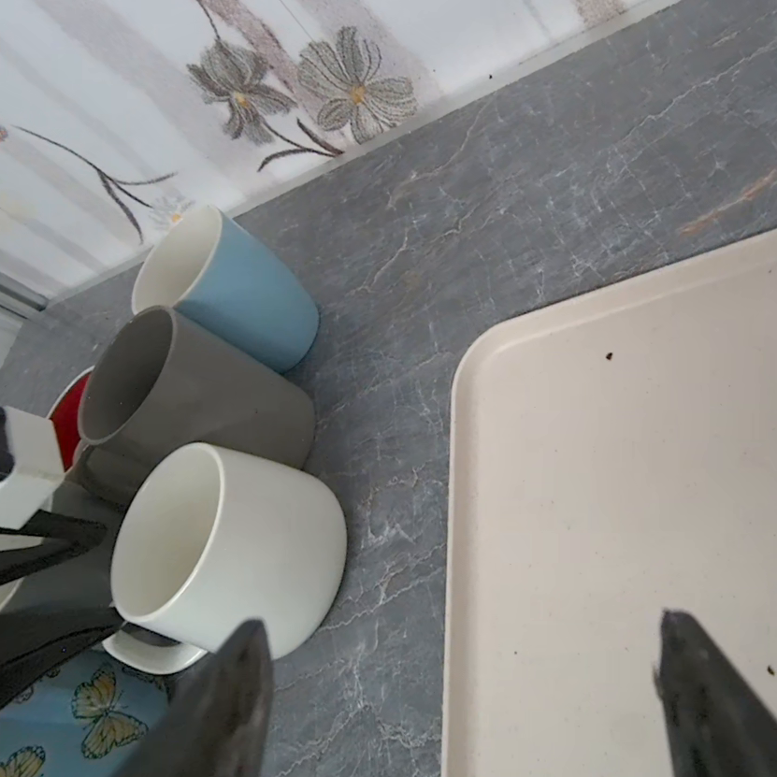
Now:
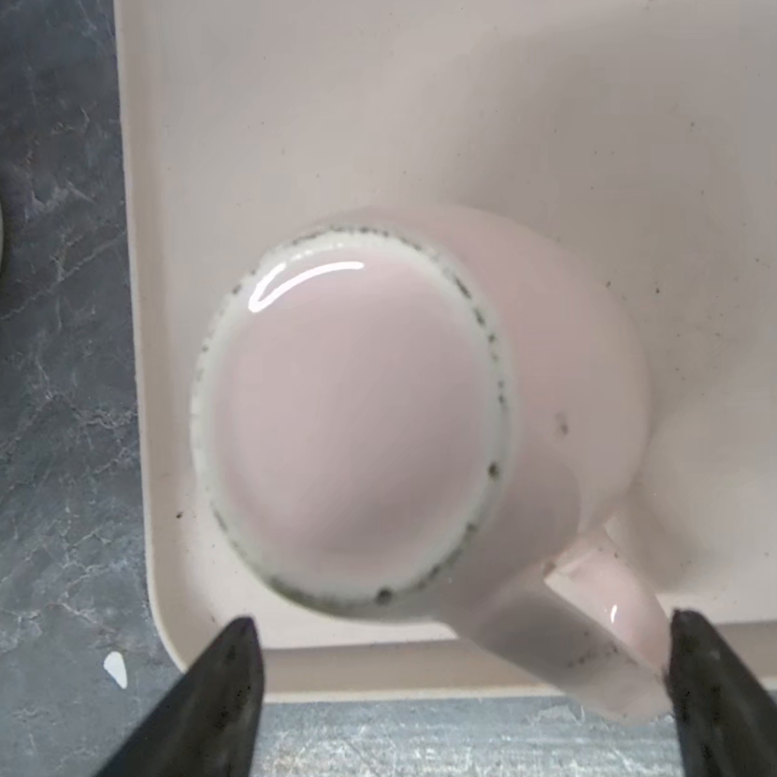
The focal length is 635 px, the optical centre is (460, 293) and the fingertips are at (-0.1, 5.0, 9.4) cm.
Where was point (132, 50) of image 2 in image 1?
[461, 434]
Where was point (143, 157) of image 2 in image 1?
[462, 515]
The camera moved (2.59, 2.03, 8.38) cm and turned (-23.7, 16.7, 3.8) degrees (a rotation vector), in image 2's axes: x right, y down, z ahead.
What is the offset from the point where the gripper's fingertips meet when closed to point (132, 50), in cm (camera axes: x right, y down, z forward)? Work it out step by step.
In image 1: (461, 434)
Lens distortion: small
With the camera's turn undone = (461, 434) rotated by (23.7, -16.7, -3.8) degrees = (269, 172)
Disparity in x = 269 - 132 = 137 px
Pixels from centre = 269 - 460 = -191 px
Depth = (focal length × move right - pixels from centre × move ahead) / disparity = (635 × 2.59 - (-191) × 8.38) / 137 = (1644.65 - (-1600.58)) / 137 = 3245.23 / 137 = 23.7 cm
Right of the camera ≈ -12.4 cm
Down from the camera ≈ -8.5 cm
From the fingertips = (right, down, depth) - fingertips = (-12.4, -8.5, 23.7) - (-0.1, 5.0, 9.4) = (-12.3, -13.5, 14.3) cm
If I closed now, would that point be between the fingertips? no
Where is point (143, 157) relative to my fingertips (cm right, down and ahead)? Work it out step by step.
In image 1: (462, 515)
Lens distortion: small
With the camera's turn undone = (462, 515) rotated by (23.7, -16.7, -3.8) degrees = (280, 251)
Disparity in x = 280 - 143 = 137 px
Pixels from centre = 280 - 460 = -180 px
Depth = (focal length × move right - pixels from centre × move ahead) / disparity = (635 × 2.59 - (-180) × 8.38) / 137 = (1644.65 - (-1508.4)) / 137 = 3153.05 / 137 = 23.0 cm
Right of the camera ≈ -11.6 cm
Down from the camera ≈ -4.6 cm
From the fingertips = (right, down, depth) - fingertips = (-11.6, -4.6, 23.0) - (-0.1, 5.0, 9.4) = (-11.5, -9.6, 13.6) cm
If I closed now, would that point be between the fingertips? no
